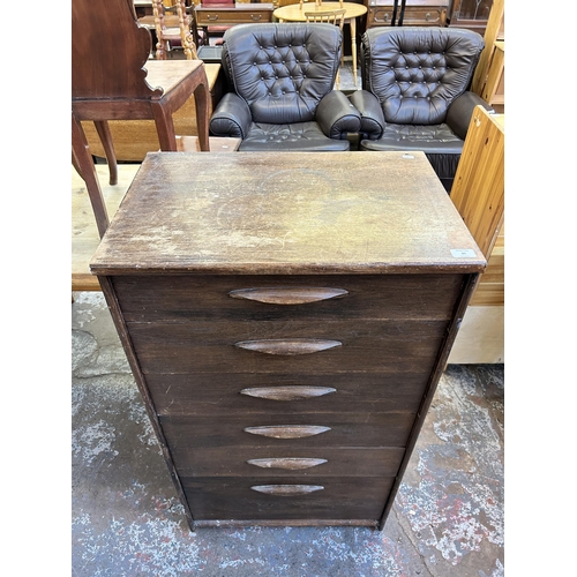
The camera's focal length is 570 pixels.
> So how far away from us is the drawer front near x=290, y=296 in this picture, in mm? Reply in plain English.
The distance from the camera to the drawer front near x=290, y=296 is 983 mm.
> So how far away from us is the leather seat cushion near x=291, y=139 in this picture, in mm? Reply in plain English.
The distance from the camera to the leather seat cushion near x=291, y=139 is 2845 mm.
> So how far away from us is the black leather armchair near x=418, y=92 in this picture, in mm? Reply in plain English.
The distance from the camera to the black leather armchair near x=418, y=92 is 3030 mm.
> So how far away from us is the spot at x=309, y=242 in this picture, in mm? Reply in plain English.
The distance from the camera to the spot at x=309, y=242 is 996 mm.
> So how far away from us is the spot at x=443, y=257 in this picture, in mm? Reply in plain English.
The distance from the camera to the spot at x=443, y=257 is 958 mm.
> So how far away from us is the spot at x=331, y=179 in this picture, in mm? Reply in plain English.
The distance from the camera to the spot at x=331, y=179 is 1175 mm.
